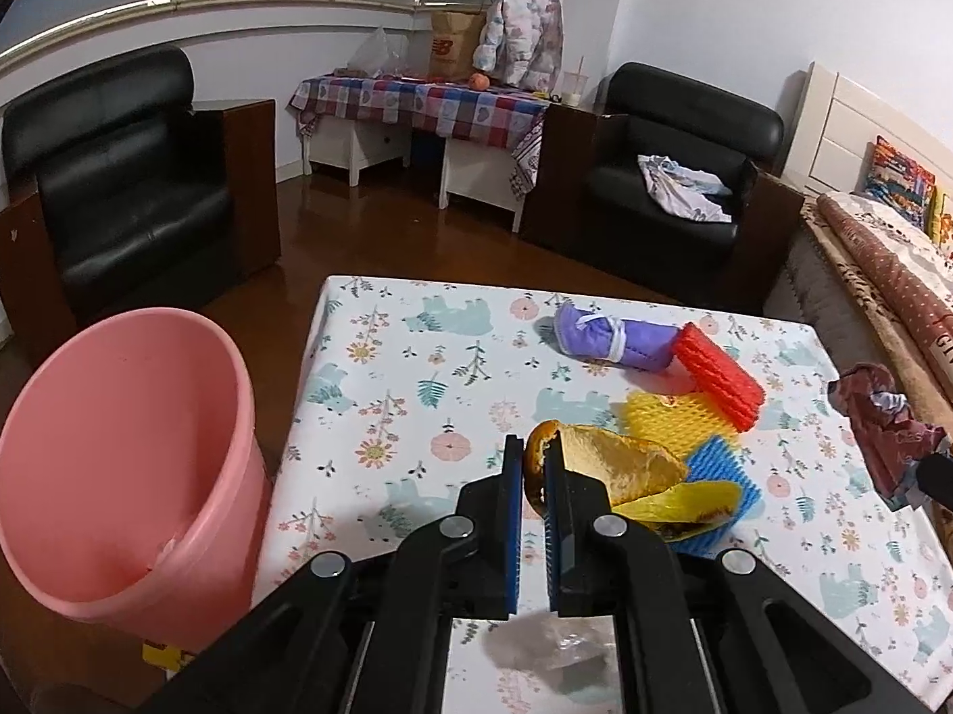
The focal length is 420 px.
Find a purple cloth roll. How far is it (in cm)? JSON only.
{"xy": [584, 334], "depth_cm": 31.2}
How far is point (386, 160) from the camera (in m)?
2.01
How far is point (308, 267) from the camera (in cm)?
118.7
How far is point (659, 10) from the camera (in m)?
1.42
